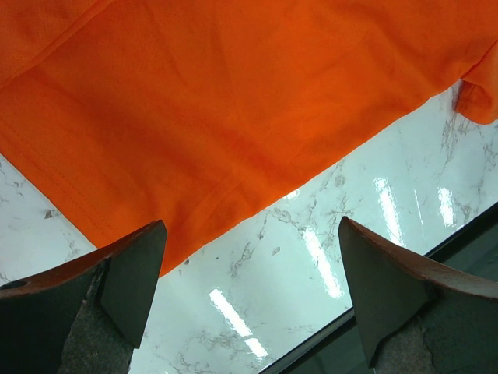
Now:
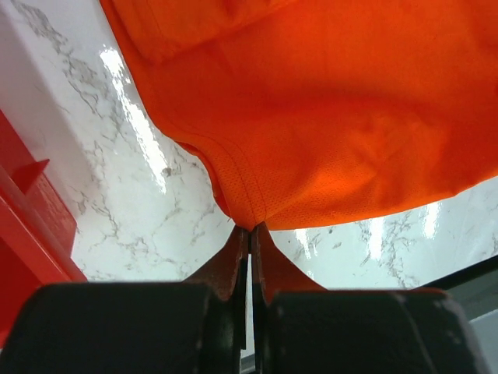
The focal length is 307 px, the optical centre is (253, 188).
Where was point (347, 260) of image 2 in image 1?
[296, 264]
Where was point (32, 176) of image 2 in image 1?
out of view
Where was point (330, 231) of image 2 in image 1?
[260, 237]
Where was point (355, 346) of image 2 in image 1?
on the gripper
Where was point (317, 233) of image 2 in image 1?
[247, 242]
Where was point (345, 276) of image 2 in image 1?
[302, 282]
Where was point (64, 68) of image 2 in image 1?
out of view
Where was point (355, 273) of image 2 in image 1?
[313, 277]
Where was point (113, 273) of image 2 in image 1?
hidden
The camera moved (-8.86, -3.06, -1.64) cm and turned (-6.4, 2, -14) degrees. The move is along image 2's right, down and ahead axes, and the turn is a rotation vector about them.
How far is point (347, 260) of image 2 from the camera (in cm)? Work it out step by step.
Match in image 1: (296, 264)
Lens distortion: small
With the camera's turn undone = (296, 264) rotated by (6.4, -2, 14) degrees = (269, 235)
Parallax in x = 269 - 347 = -78 px
Pixels from centre = 269 - 253 = 16 px
Depth = (focal length * move right - pixels from centre * move ahead) / parallax = (307 * (-8.86) - 16 * (-1.64)) / (-78) = (-2720.02 - (-26.24)) / (-78) = -2693.78 / (-78) = 34.5 cm
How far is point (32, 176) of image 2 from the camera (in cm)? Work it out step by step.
Match in image 1: out of view, so can't triangulate
Depth ≈ 17.2 cm
